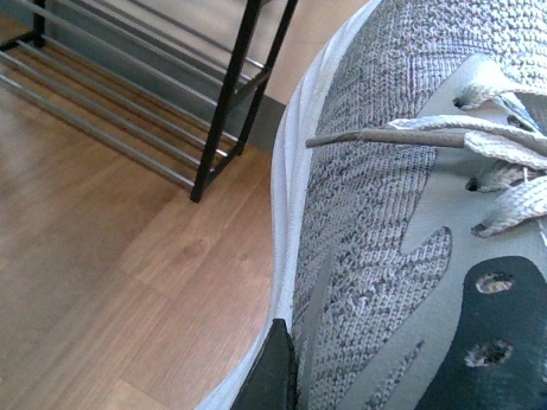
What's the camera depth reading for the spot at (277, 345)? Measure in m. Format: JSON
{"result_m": 0.084}
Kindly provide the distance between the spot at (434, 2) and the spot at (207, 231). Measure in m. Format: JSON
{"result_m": 0.742}
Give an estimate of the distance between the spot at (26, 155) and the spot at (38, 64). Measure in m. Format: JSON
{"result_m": 0.274}
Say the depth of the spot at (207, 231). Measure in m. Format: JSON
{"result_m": 0.850}
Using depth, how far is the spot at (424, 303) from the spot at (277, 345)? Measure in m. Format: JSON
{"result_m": 0.027}
